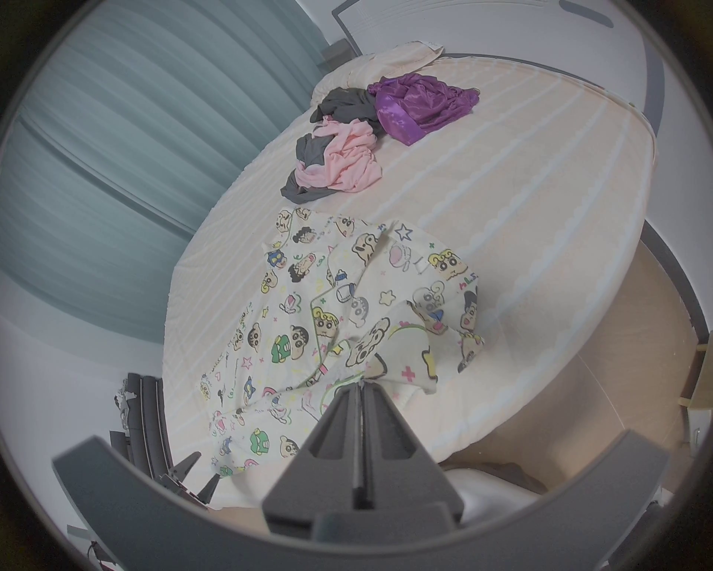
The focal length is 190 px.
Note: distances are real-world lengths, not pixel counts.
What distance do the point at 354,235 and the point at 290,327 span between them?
0.18 m

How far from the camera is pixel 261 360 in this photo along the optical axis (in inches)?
12.25

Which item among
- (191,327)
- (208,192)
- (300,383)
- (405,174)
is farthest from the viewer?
(208,192)

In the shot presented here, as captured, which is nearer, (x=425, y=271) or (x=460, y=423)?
(x=460, y=423)

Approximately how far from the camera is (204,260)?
0.70 metres

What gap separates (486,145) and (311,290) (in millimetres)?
398

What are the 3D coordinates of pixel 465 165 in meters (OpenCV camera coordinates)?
(0.182, -0.197, 0.258)

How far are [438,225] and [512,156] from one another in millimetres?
189

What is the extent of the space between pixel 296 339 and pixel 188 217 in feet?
5.11

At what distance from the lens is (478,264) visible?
0.21 meters

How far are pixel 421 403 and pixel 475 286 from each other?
140 millimetres

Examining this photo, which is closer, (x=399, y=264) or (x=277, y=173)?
(x=399, y=264)

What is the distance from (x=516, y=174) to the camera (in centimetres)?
21.0

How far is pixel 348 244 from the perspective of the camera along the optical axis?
0.919 feet

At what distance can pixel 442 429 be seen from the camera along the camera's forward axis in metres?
0.16

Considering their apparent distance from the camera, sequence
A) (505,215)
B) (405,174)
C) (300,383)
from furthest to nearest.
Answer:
(405,174), (300,383), (505,215)

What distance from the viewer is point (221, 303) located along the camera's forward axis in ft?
1.58

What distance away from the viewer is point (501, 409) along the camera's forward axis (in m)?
0.15

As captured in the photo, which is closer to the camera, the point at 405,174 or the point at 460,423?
the point at 460,423

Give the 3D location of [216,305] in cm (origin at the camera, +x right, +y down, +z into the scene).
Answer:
(-41.5, 5.9, 49.5)

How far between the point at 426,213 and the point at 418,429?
0.28m

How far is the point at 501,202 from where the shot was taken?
212 millimetres

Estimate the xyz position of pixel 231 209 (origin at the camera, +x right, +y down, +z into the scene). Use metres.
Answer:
(-0.578, -0.354, 0.763)
